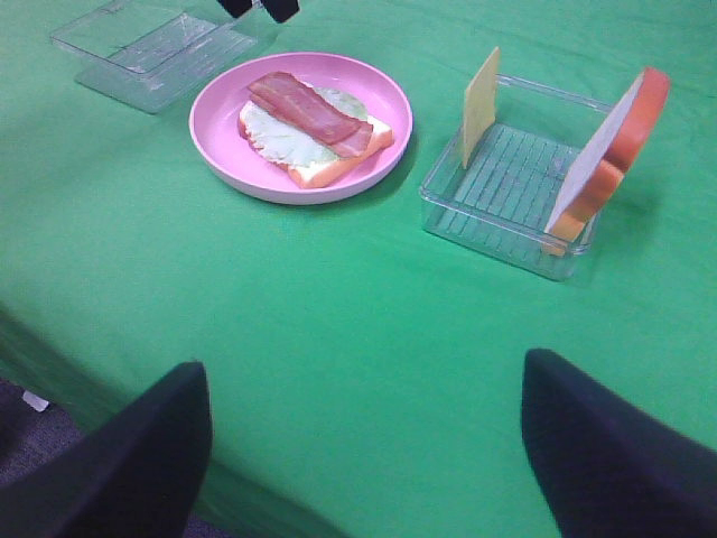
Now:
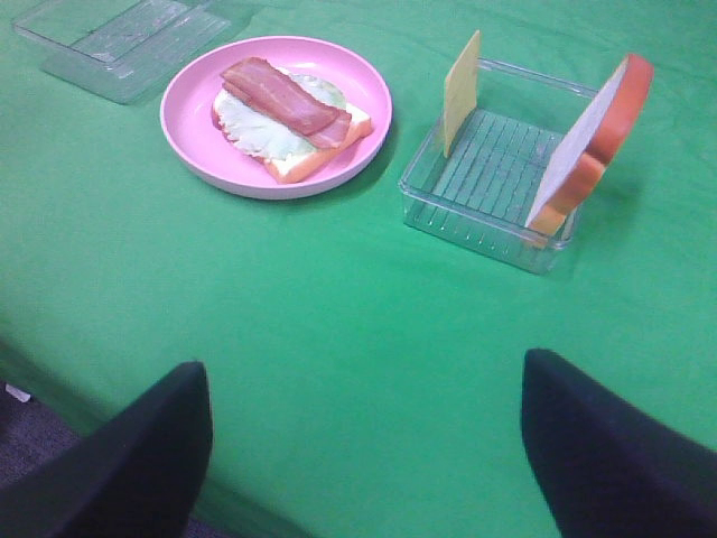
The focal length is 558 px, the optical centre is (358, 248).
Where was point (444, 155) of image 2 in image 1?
[463, 166]
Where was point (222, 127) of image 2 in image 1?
[248, 135]
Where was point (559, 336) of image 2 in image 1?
[577, 341]
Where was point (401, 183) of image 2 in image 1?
[422, 188]
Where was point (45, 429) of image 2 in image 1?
[58, 441]
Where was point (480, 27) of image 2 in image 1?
[498, 45]
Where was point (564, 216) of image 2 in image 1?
[582, 224]
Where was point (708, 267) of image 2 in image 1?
out of view
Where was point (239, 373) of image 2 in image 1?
[260, 368]
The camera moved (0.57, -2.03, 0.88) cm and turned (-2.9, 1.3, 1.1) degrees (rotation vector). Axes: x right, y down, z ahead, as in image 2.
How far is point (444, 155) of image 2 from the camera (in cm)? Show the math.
Match in image 1: (463, 166)
Lens distortion: small
With the camera's turn undone = (463, 166) rotated by (2.9, -1.3, -1.1) degrees = (449, 135)
Parallax in y = 135 - 155 = -20 px
Pixels from centre = 135 - 248 = -113 px
Depth = (focal length × move down - pixels from centre × move ahead) / parallax = (558 × (-2.03) - (-113) × 0.88) / (-20) = (-1132.74 - (-99.44)) / (-20) = -1033.3 / (-20) = 51.7 cm
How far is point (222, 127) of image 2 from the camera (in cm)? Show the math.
Match in image 1: (248, 135)
Lens distortion: small
With the camera's turn undone = (248, 135) rotated by (2.9, -1.3, -1.1) degrees = (231, 107)
Parallax in y = 107 - 127 = -20 px
Pixels from centre = 107 - 248 = -141 px
Depth = (focal length × move down - pixels from centre × move ahead) / parallax = (558 × (-2.03) - (-141) × 0.88) / (-20) = (-1132.74 - (-124.08)) / (-20) = -1008.66 / (-20) = 50.4 cm
